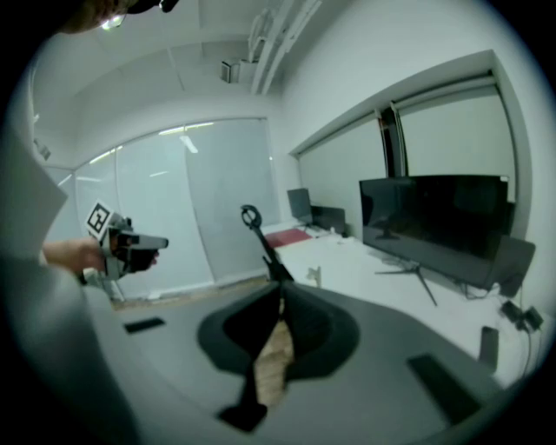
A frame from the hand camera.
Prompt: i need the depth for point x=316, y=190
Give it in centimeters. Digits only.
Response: 163.4

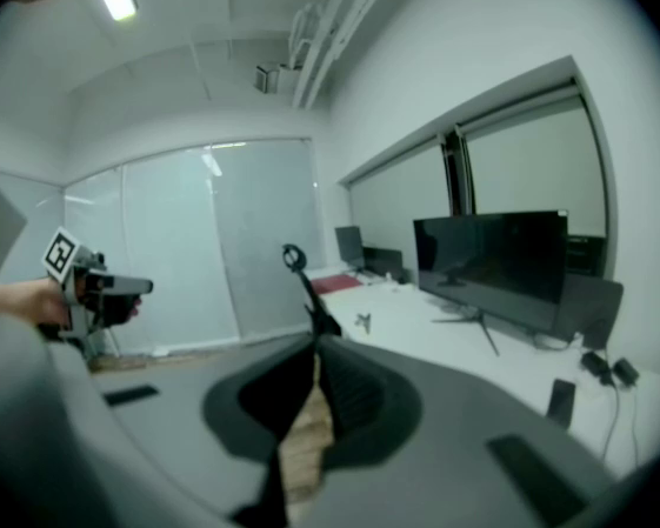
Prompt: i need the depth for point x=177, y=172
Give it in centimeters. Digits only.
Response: 142.4

